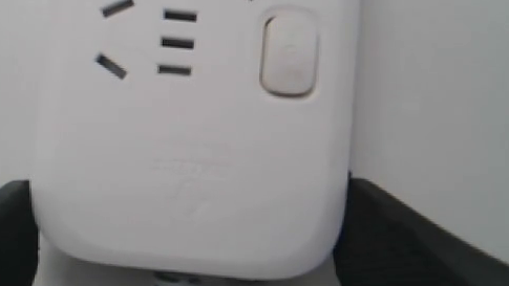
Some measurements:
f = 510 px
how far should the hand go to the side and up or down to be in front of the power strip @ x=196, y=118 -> Roughly 0.0 inches to the right and 1.2 inches up.
